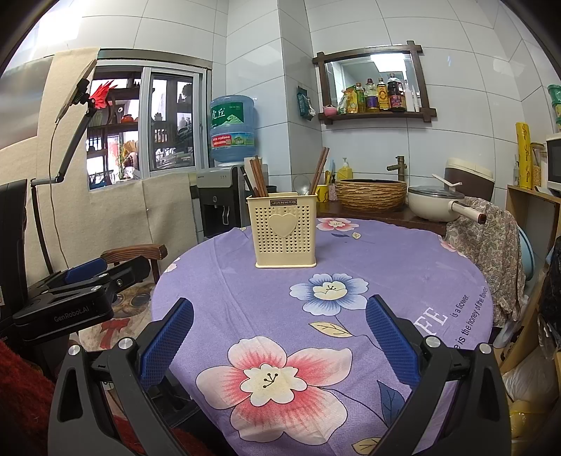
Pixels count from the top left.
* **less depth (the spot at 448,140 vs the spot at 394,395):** The spot at 394,395
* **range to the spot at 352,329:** 25.8 cm
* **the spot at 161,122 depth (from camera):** 104.1 cm
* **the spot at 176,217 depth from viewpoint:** 113.1 cm
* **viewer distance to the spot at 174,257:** 115.0 cm
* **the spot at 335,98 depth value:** 122.8 cm
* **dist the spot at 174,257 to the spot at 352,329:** 114.5 cm
